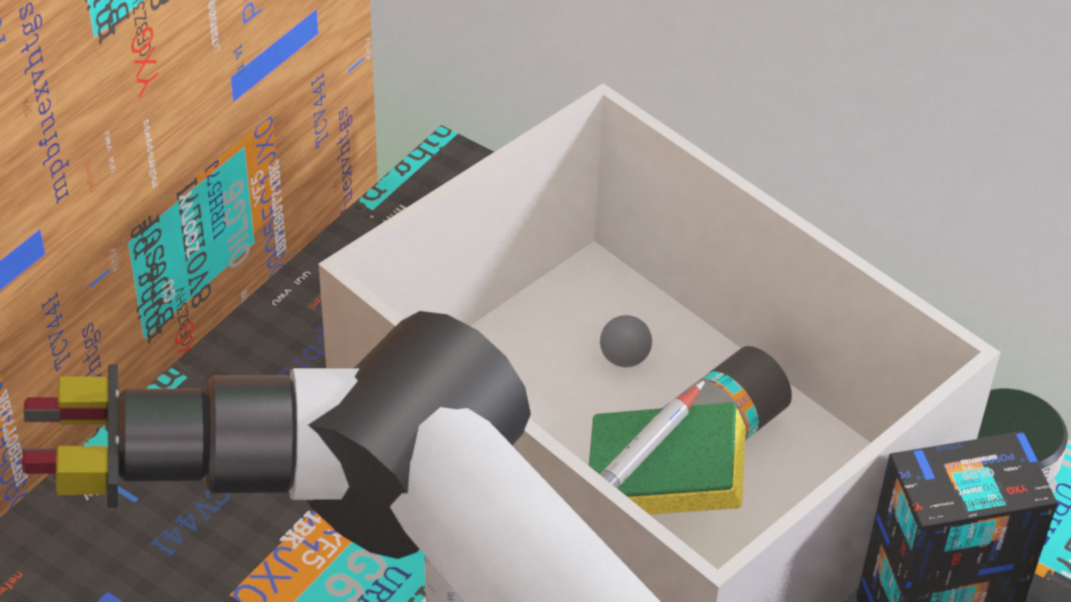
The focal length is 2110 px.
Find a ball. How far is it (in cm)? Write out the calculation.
Position in the image: (626, 341)
Edge pixels: (600, 341), (652, 341)
Apparent size = 652 - 600 = 52 px
True size ≈ 4.2 cm
Depth = focal length · true size / apparent size = 2110 · 4.2 / 52 = 170.4 cm
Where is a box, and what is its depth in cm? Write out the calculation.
Position in the image: (959, 523)
Edge pixels: (875, 516), (1053, 516)
Apparent size = 1053 - 875 = 178 px
True size ≈ 12.4 cm
Depth = focal length · true size / apparent size = 2110 · 12.4 / 178 = 147.0 cm
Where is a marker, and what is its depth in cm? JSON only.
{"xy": [649, 437], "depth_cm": 151.8}
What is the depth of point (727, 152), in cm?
301.2
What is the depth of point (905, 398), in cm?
160.9
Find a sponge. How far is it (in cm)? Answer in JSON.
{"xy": [679, 460], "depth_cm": 152.8}
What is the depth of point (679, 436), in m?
1.54
